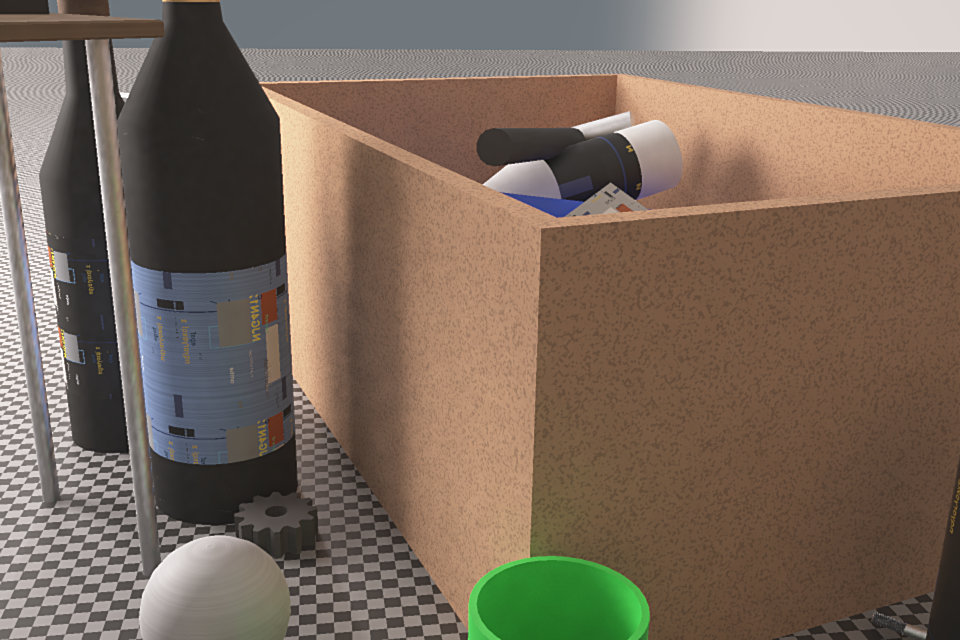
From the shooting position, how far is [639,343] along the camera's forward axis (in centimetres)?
40.6

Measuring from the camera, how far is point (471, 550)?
1.573ft

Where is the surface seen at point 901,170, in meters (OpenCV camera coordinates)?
(0.297, -0.105, 0.702)

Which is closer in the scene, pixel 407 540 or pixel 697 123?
pixel 407 540

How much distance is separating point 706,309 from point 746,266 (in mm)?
25

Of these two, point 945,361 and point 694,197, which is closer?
point 945,361

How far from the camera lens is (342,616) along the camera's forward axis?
19.97 inches

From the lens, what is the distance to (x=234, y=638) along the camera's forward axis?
1.396 feet

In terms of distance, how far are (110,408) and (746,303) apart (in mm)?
441

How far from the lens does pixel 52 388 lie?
78.4 cm

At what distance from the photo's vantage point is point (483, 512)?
459 mm

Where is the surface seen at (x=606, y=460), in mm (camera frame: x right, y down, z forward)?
(53, 59, 418)

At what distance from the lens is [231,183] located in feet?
1.75

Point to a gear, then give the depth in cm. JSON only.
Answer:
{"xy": [278, 523], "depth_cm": 56.0}

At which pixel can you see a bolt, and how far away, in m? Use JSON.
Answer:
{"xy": [899, 626], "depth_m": 0.496}

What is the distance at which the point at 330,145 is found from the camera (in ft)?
2.06

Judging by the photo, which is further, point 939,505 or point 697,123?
point 697,123

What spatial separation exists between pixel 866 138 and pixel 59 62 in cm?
376.0

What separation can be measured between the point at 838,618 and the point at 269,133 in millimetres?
395
